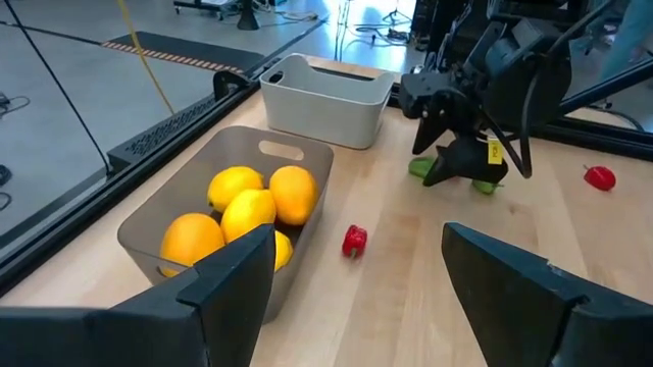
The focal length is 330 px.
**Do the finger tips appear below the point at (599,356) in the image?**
no

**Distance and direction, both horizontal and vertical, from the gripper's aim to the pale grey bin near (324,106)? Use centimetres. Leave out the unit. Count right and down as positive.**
-1.8, -0.2

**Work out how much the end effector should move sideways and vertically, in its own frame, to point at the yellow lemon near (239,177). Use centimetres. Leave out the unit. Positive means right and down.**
-11.0, 5.9

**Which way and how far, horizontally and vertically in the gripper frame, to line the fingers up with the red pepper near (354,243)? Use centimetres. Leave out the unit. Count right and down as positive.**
1.5, 11.7

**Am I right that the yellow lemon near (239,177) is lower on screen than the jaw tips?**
no

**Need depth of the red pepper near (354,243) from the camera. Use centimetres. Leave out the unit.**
34.5

